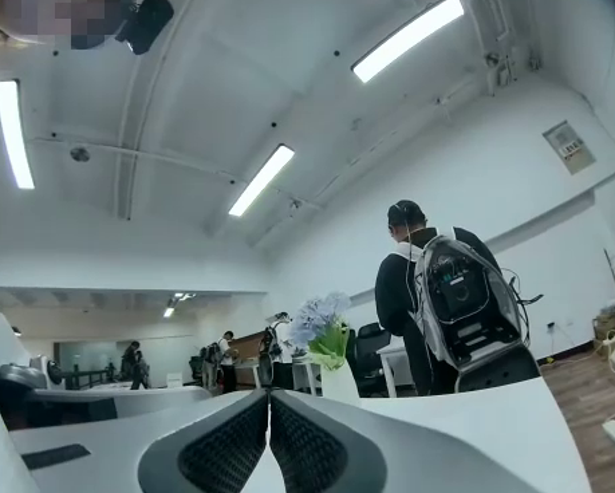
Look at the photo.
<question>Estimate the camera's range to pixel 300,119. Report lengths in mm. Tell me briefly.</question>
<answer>The depth of pixel 300,119 is 2368 millimeters.</answer>
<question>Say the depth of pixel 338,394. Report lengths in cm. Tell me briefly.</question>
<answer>From the viewpoint of this photo, pixel 338,394 is 31.7 centimeters away.</answer>
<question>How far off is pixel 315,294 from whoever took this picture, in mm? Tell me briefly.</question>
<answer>Pixel 315,294 sits 3415 millimeters from the camera.</answer>
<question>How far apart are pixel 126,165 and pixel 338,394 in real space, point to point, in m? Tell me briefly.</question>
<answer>Between pixel 126,165 and pixel 338,394, the distance is 3.152 meters.</answer>
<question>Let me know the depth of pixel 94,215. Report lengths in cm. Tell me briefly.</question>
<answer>Along the camera's viewing axis, pixel 94,215 is 218.8 centimeters out.</answer>
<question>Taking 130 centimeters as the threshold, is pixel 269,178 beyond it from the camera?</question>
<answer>Yep</answer>
